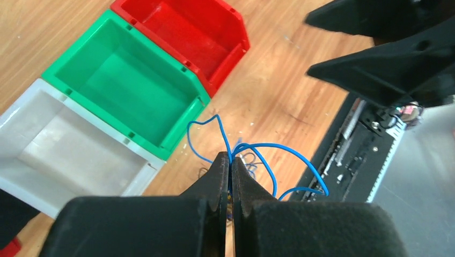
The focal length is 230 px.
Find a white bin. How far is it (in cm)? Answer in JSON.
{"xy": [70, 158], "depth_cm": 33.8}
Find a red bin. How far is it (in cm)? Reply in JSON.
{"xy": [195, 28], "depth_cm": 40.9}
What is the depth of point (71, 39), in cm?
35.4
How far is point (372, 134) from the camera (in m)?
0.495
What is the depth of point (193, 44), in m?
0.406
